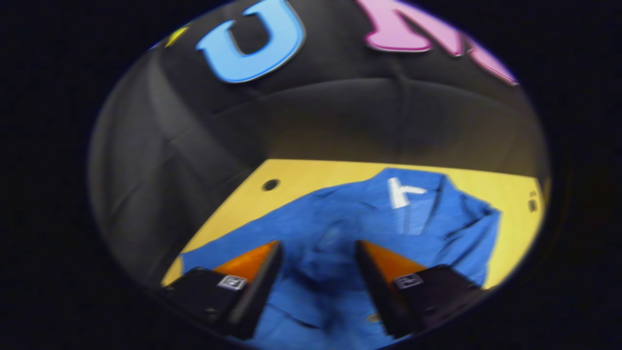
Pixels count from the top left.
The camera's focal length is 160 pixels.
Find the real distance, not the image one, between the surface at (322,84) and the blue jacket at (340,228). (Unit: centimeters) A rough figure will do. 33 cm.
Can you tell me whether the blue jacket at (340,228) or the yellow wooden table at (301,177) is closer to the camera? The blue jacket.
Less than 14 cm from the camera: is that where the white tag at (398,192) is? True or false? False.
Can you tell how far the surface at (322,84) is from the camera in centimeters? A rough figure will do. 27 cm.
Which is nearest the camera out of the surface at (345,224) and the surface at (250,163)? The surface at (345,224).
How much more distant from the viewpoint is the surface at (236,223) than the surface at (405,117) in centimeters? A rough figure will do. 10 cm.
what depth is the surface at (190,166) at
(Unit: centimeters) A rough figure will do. 53 cm.
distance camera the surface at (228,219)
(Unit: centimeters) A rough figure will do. 38 cm.
